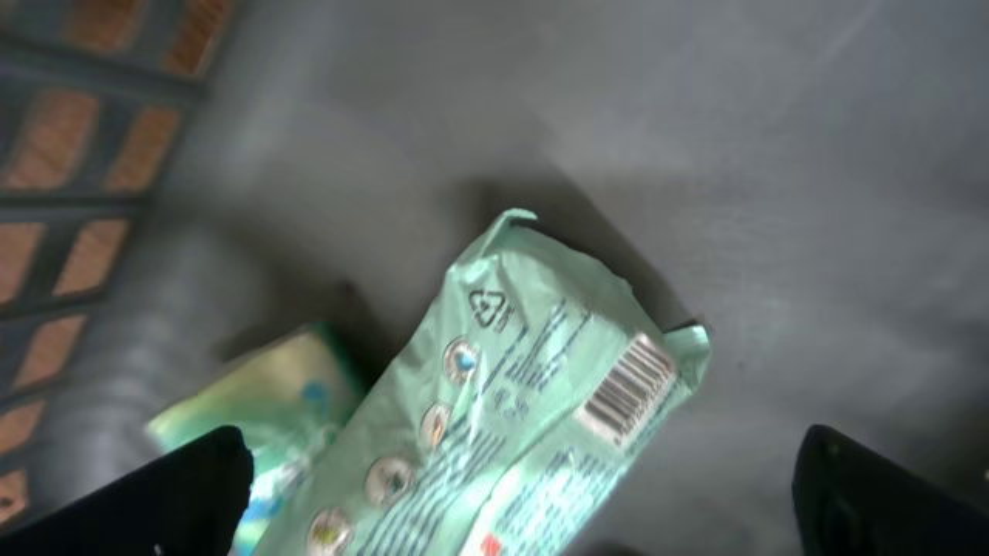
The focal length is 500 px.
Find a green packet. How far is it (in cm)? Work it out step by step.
Position in the image: (530, 388)
Opposite edges: (385, 375), (588, 517)
Size in pixels = √((588 − 385)² + (517 − 375)²) = 248 px
Physical size ≈ 6.4 cm
Distance from the camera = focal length × physical size ÷ size in pixels = 500 × 6.4 ÷ 248 = 12.9 cm
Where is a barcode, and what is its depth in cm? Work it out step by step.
Position in the image: (620, 406)
Opposite edges: (597, 434), (664, 351)
Size in pixels = √((664 − 597)² + (434 − 351)²) = 107 px
Physical size ≈ 2.7 cm
Distance from the camera = focal length × physical size ÷ size in pixels = 500 × 2.7 ÷ 107 = 12.6 cm
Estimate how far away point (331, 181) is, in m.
0.152
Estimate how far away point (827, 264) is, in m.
0.141
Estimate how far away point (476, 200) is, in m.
0.149
